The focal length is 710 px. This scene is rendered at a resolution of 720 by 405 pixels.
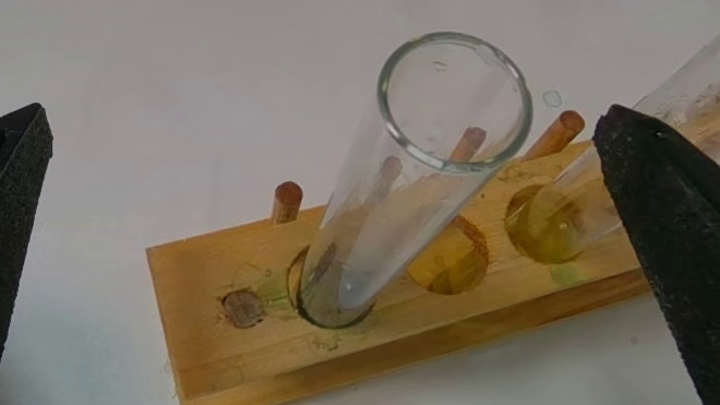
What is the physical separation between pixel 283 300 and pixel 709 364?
0.323ft

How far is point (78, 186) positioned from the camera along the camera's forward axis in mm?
268

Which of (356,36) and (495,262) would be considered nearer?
(495,262)

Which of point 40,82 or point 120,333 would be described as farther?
point 40,82

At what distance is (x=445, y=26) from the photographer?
32.9 centimetres

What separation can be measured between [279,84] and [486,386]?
146 millimetres

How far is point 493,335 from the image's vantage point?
271mm

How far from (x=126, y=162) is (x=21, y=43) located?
0.077m

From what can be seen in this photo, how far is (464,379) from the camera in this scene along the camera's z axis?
0.266 meters

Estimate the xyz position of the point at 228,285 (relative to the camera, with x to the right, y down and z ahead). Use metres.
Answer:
(-0.033, 0.020, 0.173)

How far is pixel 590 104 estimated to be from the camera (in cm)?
32.5

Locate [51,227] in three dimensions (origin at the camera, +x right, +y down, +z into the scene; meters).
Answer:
(-0.119, 0.010, 0.260)

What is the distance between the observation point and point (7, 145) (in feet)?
0.327

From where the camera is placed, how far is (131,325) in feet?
0.824

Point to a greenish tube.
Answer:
[415, 188]

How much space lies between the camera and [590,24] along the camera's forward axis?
1.129 ft

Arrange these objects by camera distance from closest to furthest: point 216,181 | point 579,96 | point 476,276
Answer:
point 476,276, point 216,181, point 579,96

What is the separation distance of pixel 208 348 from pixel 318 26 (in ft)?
0.624
